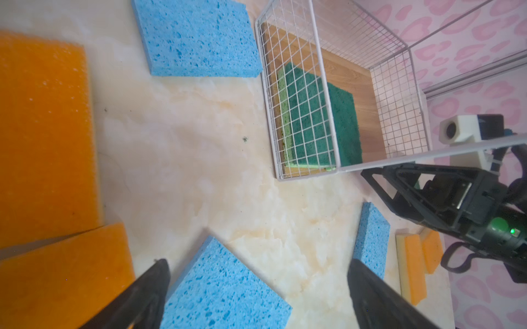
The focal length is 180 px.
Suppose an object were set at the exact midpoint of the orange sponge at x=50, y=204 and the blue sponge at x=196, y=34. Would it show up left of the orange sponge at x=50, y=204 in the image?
no
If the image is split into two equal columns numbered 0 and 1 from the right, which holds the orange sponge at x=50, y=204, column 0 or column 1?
column 1
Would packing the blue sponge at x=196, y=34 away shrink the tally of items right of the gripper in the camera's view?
no
